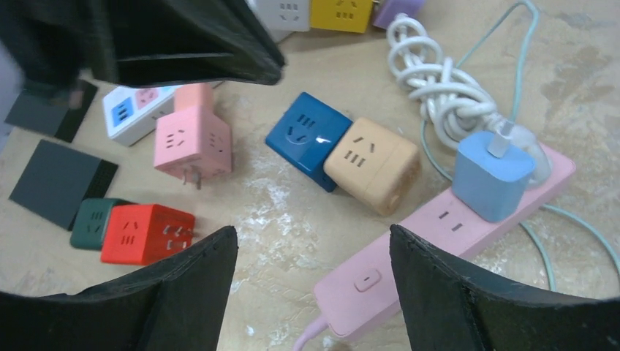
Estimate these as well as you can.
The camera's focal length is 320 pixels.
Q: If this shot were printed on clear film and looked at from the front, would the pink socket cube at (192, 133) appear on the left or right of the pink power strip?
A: Left.
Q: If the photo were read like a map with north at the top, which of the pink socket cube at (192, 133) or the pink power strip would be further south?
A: The pink power strip.
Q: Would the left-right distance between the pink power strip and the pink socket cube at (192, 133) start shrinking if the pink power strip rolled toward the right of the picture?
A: No.
